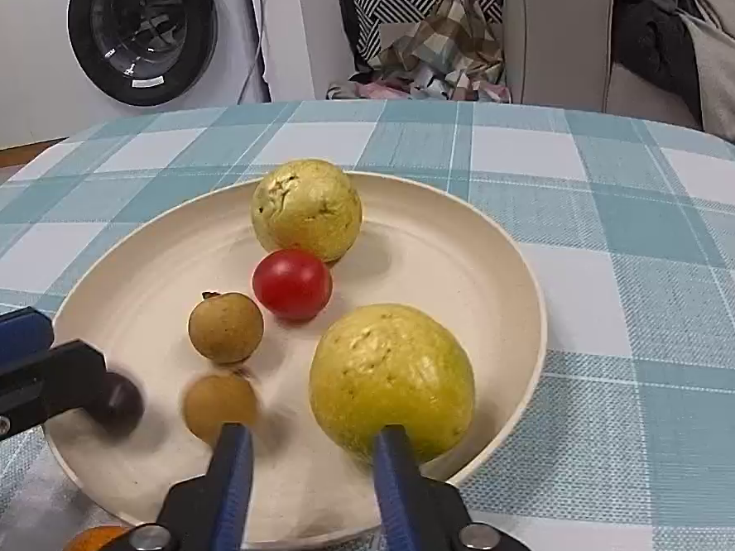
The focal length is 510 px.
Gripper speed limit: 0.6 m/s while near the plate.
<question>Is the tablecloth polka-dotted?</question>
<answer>No, it's checked.</answer>
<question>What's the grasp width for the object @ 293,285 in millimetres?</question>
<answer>The object @ 293,285: about 31 mm.</answer>
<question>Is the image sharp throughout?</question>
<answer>No, the plate's far side is fairly clear, but some fruit near the gripper is blurred.</answer>
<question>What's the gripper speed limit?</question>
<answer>0.6 m/s</answer>
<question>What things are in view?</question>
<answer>A plate of assorted round fruits on a checked tablecloth, gripper fingers, a front-loading washing machine and a pile of fabric are in view.</answer>
